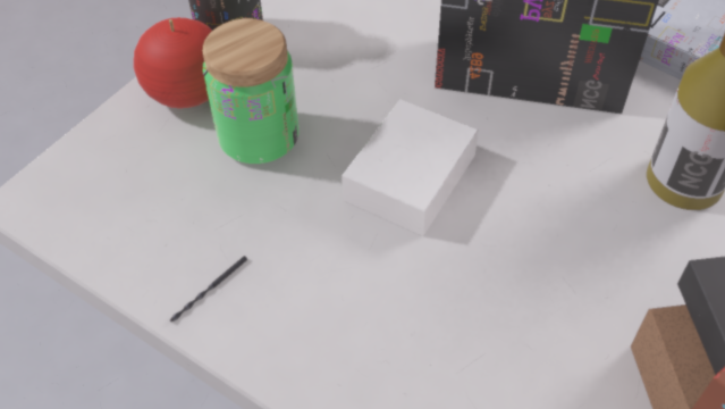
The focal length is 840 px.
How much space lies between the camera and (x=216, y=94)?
1.966 feet

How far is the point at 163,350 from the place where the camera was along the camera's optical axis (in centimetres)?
58.0

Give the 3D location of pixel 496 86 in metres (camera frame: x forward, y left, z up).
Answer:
(0.687, -0.110, 0.097)

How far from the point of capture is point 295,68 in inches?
28.33

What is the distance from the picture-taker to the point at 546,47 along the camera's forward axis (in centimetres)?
64.3

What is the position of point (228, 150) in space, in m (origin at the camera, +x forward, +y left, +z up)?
(0.646, 0.102, 0.041)

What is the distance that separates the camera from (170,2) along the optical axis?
2.212 metres

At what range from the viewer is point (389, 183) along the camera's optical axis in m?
0.602

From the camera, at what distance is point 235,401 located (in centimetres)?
56.2

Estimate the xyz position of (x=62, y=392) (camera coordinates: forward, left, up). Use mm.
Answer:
(1547, 540, -338)

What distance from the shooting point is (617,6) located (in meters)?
0.600

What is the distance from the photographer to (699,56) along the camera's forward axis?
0.682 m
